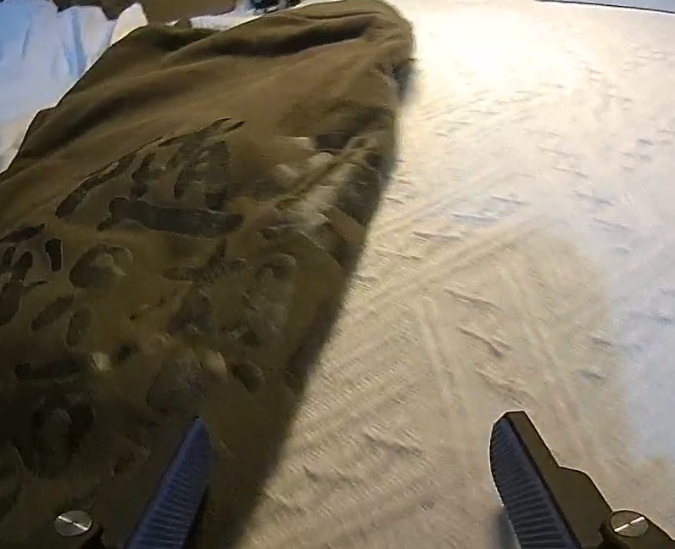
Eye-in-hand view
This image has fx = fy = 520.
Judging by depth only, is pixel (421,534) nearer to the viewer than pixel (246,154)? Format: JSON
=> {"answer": true}
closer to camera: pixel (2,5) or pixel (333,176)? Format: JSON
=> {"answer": "pixel (333,176)"}
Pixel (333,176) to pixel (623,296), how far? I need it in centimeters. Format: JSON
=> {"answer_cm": 11.7}
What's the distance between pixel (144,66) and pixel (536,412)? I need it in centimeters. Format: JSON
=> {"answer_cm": 31.0}
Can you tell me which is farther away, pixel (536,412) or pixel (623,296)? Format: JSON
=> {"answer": "pixel (623,296)"}
